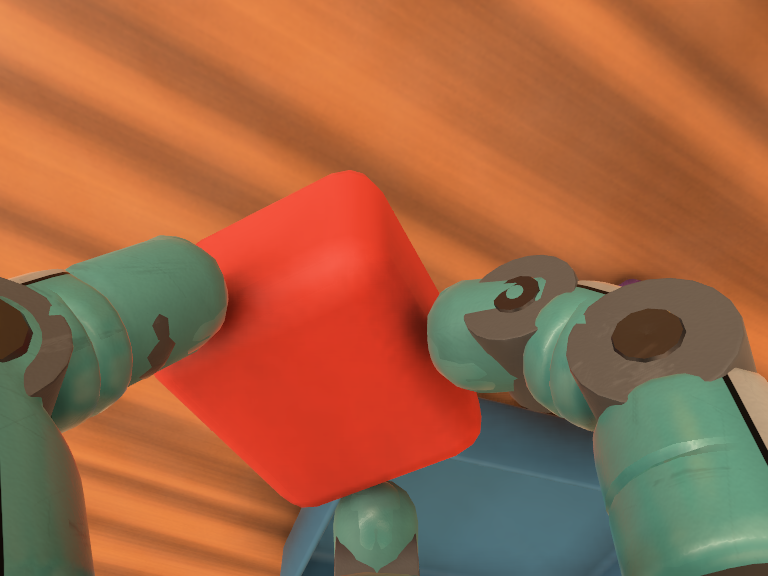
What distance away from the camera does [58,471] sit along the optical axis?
64 millimetres

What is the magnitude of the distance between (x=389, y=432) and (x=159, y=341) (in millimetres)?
61

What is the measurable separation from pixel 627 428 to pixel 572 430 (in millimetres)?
243

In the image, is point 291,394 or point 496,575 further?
point 496,575

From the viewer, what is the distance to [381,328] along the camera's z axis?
0.376 feet

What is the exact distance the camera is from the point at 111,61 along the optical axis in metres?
0.19

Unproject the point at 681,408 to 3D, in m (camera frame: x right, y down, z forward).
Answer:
(0.035, 0.014, 0.067)

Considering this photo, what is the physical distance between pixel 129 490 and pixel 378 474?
0.25 meters

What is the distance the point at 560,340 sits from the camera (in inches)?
3.42

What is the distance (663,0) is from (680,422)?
0.18 meters

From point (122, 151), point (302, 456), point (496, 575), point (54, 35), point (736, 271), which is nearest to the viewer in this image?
point (302, 456)

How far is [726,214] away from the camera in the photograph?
0.778 ft

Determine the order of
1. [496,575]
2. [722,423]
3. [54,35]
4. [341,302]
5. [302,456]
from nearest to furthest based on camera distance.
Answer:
1. [722,423]
2. [341,302]
3. [302,456]
4. [54,35]
5. [496,575]

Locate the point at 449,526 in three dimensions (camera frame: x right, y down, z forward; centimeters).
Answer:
(4.1, 15.0, 35.6)

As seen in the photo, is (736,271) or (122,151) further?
(736,271)

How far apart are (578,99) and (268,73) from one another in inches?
4.43

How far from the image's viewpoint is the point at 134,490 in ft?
1.08

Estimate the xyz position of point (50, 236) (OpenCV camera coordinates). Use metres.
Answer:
(-0.137, -0.021, 0.232)

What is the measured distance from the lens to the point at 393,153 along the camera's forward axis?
0.711 ft

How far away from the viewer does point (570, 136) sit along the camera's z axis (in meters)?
0.21

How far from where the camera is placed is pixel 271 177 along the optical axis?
0.22 m

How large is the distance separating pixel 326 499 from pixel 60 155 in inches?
6.45

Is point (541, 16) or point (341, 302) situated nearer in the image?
point (341, 302)
